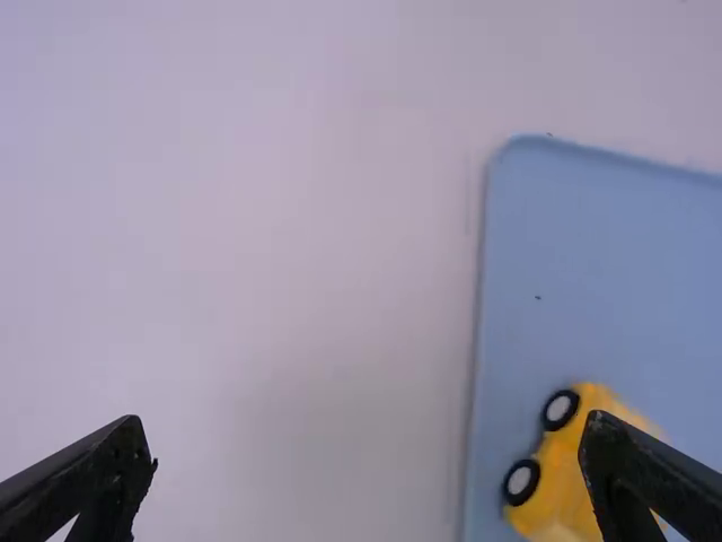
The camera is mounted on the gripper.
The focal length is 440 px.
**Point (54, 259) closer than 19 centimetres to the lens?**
No.

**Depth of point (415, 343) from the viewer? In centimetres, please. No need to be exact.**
28 centimetres, roughly.

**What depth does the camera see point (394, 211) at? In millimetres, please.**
Around 293 millimetres.

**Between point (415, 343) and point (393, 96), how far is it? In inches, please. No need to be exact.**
Roughly 7 inches.

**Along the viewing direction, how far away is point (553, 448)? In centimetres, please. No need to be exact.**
I'd estimate 25 centimetres.

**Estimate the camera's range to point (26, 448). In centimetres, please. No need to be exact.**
About 23 centimetres.

